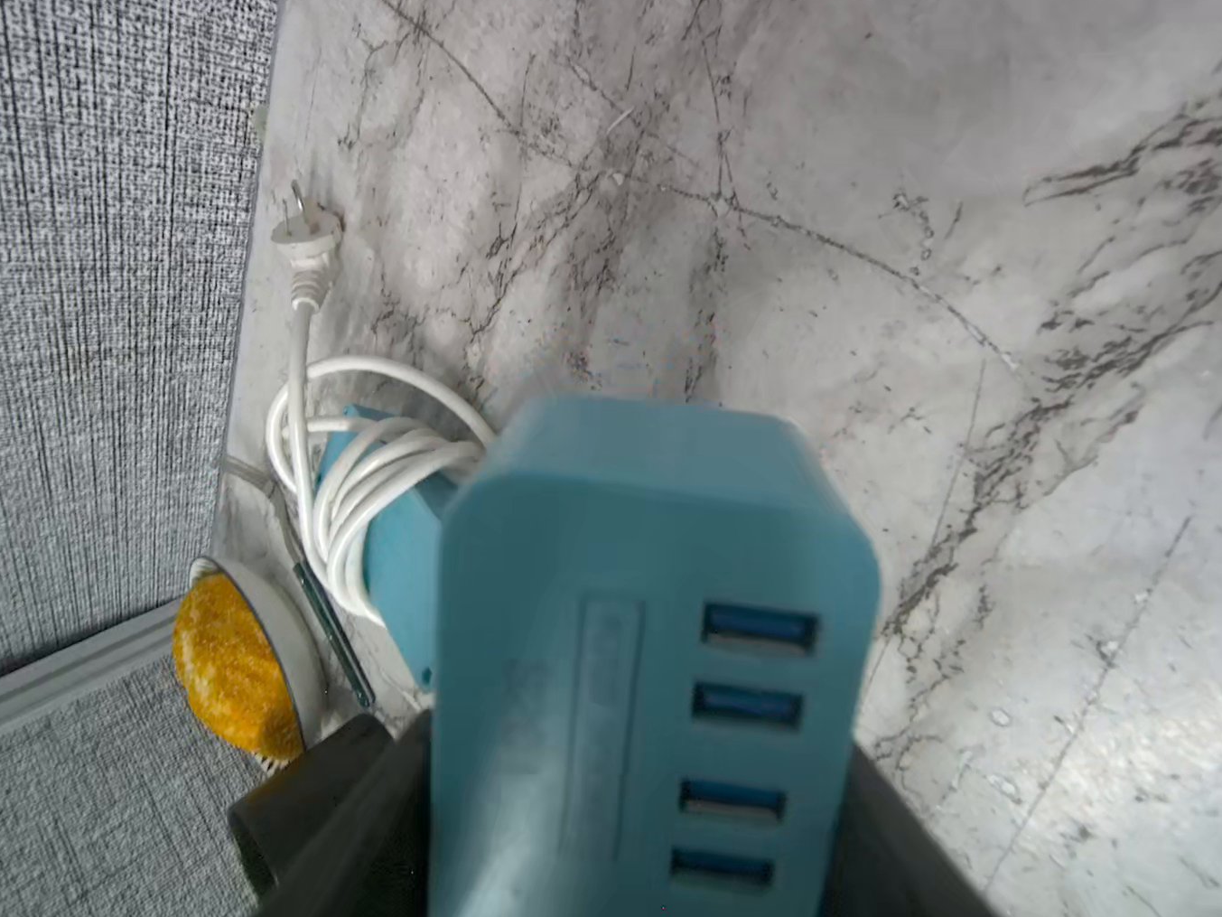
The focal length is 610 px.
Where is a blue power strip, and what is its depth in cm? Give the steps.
Position in the image: (660, 580)
Edge pixels: (436, 676), (857, 694)
Span in pixels = √((857 - 436)² + (694 - 676)²) = 421 px
Actual span ≈ 5.1 cm
Depth = focal length · actual span / span in pixels = 610 · 5.1 / 421 = 7.4 cm
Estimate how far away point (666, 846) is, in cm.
7.6
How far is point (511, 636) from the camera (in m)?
0.072
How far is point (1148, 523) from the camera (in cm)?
15.0
